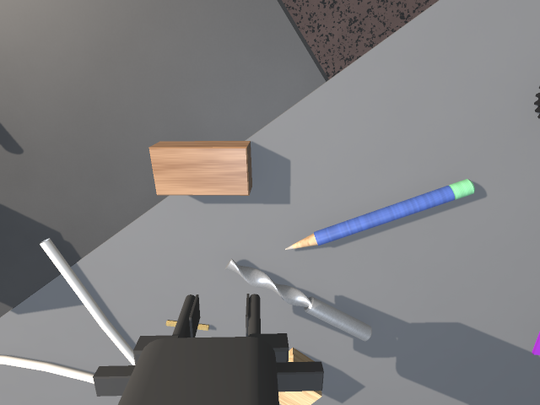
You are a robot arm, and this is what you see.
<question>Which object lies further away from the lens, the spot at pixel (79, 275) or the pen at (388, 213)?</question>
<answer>spot at pixel (79, 275)</answer>
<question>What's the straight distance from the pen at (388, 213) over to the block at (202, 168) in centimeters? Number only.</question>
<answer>10.4</answer>
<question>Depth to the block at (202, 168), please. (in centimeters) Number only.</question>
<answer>16.3</answer>
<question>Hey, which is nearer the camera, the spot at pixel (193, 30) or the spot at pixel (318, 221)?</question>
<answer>spot at pixel (193, 30)</answer>
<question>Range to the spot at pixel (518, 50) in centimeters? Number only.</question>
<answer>14.8</answer>
